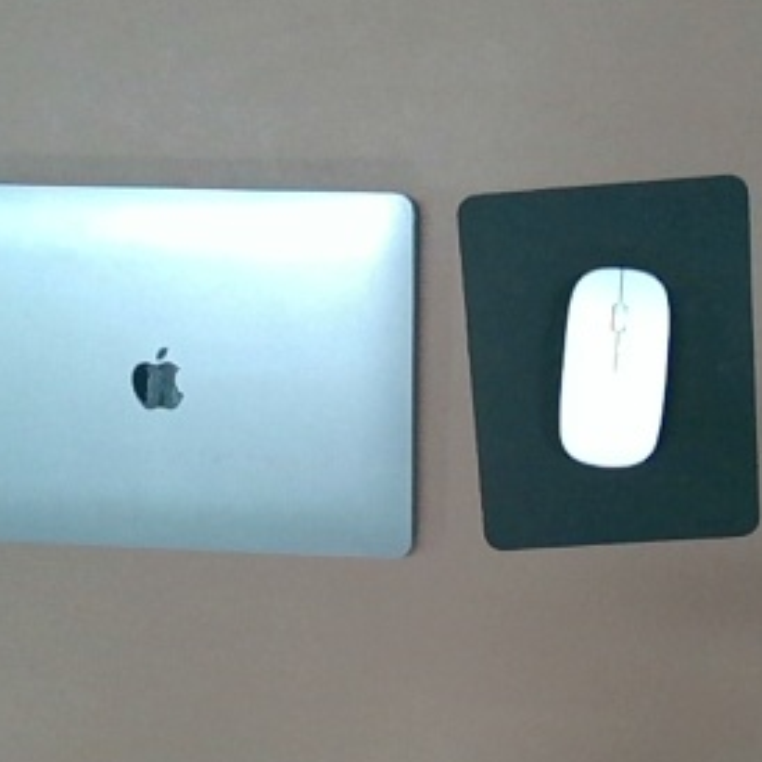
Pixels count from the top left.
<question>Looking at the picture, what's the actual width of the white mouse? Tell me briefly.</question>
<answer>Close to 5.8 centimeters.</answer>
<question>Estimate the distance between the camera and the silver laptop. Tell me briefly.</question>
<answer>The silver laptop sits about 63.1 centimeters away.</answer>
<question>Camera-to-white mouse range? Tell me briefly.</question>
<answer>It's 60.4 centimeters away.</answer>
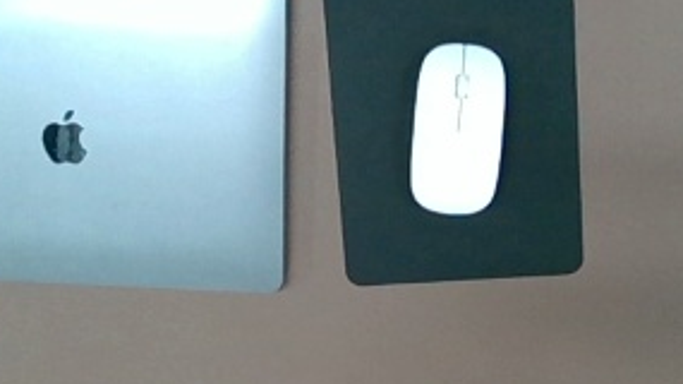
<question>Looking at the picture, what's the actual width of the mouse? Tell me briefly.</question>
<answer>Close to 5.8 centimeters.</answer>
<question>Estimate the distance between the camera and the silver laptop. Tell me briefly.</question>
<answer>The silver laptop sits about 63.2 centimeters away.</answer>
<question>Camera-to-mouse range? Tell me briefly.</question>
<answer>It's 60.6 centimeters away.</answer>
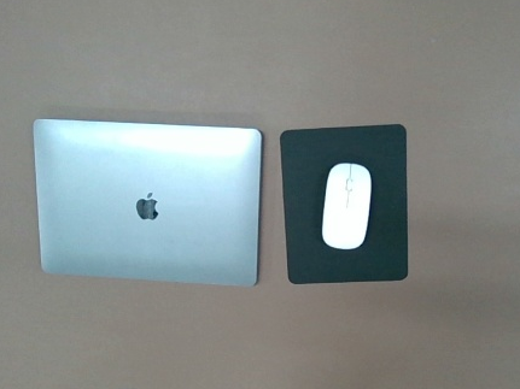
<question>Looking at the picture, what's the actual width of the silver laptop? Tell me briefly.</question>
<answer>Close to 21.1 centimeters.</answer>
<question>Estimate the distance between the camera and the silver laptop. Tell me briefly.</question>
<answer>The silver laptop sits about 62.9 centimeters away.</answer>
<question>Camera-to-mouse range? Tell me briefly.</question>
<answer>It's 60.5 centimeters away.</answer>
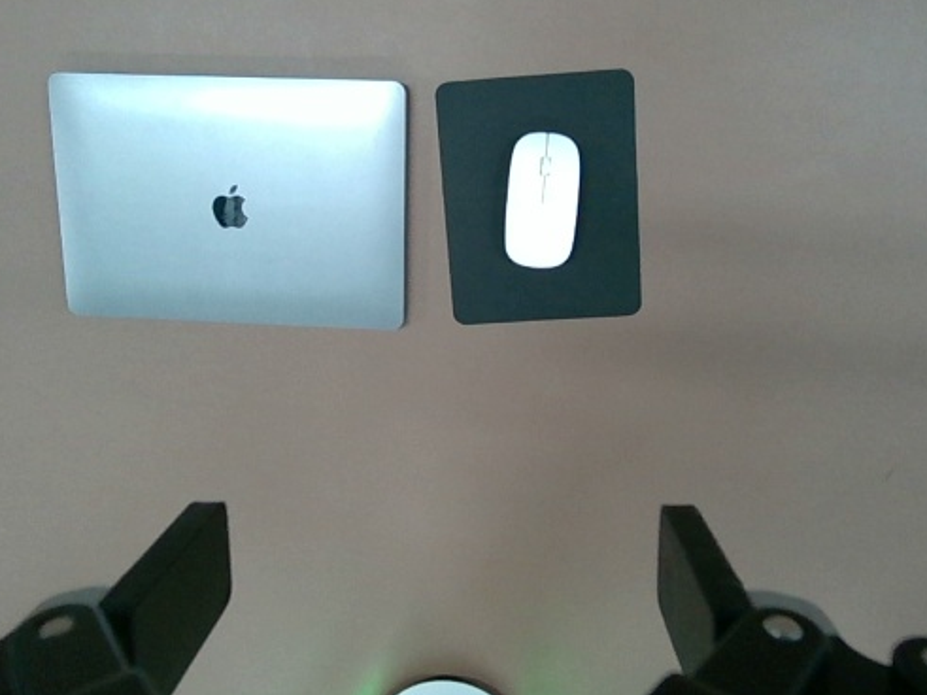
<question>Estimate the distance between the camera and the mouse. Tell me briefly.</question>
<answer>The mouse sits about 60.1 centimeters away.</answer>
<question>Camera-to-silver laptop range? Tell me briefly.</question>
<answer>It's 62.7 centimeters away.</answer>
